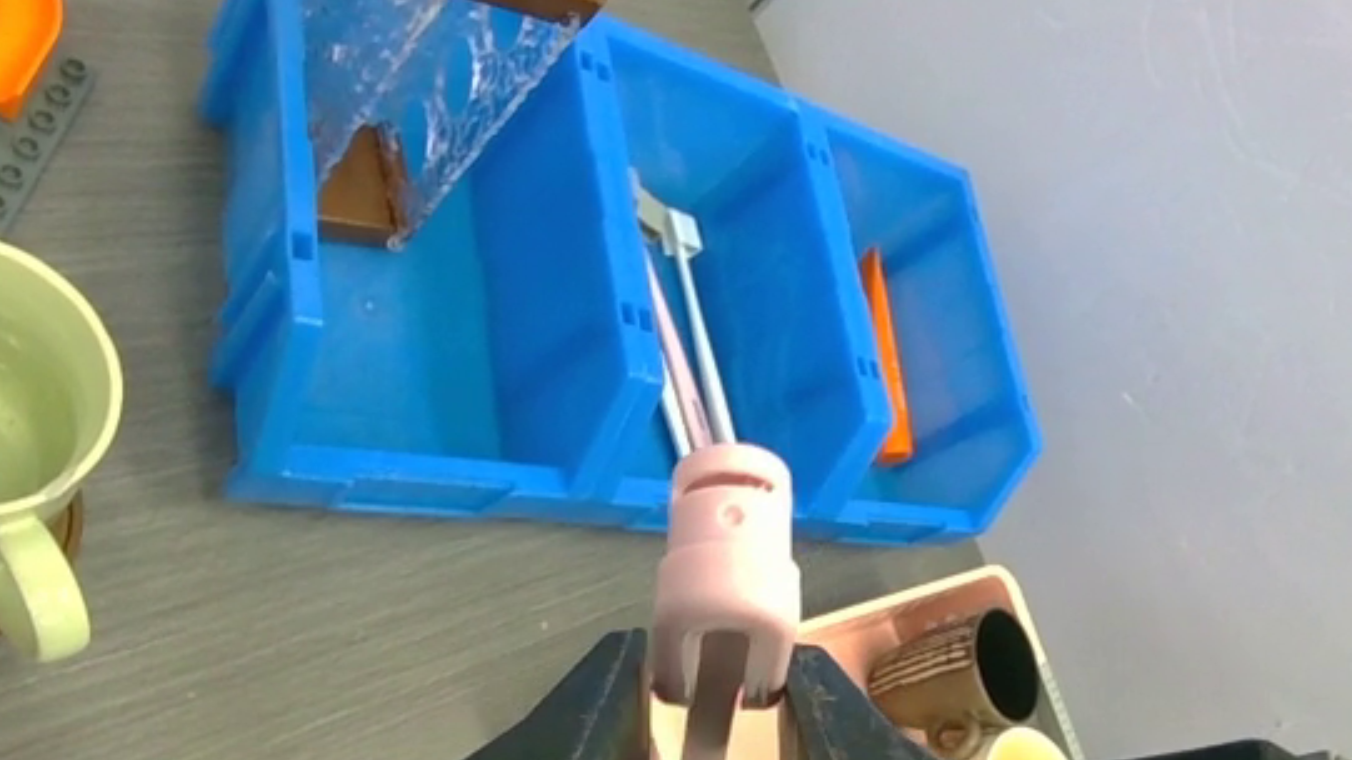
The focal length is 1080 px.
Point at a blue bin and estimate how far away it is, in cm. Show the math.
Position in the image: (491, 353)
Opposite edges: (605, 523), (637, 32)
Size in the image = √((637 − 605)² + (523 − 32)²) = 492 px
Real size ≈ 24.9 cm
Distance from the camera = focal length × real size / size in the image = 1080 × 24.9 / 492 = 54.7 cm
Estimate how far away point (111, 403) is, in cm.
32.2
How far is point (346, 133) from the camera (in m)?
0.43
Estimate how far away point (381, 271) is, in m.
0.53
